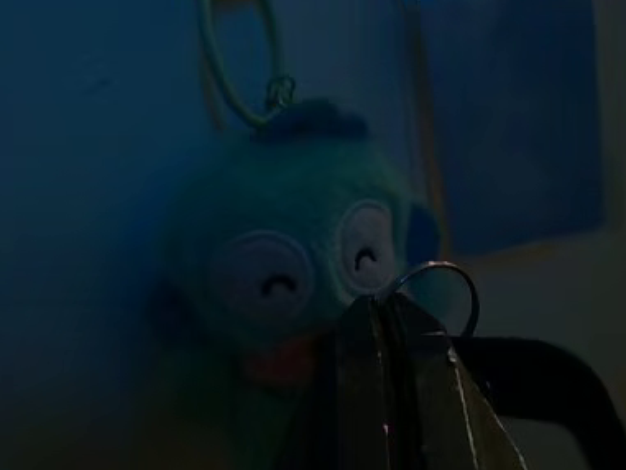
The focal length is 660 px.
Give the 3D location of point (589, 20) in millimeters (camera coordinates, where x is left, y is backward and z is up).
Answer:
(-83, -196, 64)

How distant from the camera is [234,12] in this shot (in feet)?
0.47

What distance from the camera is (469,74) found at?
18.0cm

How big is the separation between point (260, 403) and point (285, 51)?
0.08 meters

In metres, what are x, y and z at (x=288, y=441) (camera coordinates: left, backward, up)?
(0.003, -0.083, -0.026)

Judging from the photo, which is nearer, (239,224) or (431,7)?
(239,224)

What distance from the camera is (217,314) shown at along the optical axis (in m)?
0.12

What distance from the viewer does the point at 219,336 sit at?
0.13m

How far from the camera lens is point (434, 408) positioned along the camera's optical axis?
78mm

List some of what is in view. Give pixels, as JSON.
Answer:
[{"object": "key ring", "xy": [437, 294]}]

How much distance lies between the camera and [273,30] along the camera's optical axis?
0.485 ft

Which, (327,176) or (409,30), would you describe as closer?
(327,176)

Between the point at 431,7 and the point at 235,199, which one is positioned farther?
the point at 431,7

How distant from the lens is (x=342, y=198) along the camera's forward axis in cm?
12.6

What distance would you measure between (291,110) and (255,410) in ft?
0.21

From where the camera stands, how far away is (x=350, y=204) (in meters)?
0.13

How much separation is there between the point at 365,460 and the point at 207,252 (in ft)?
0.20

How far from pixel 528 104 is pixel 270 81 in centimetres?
8.4
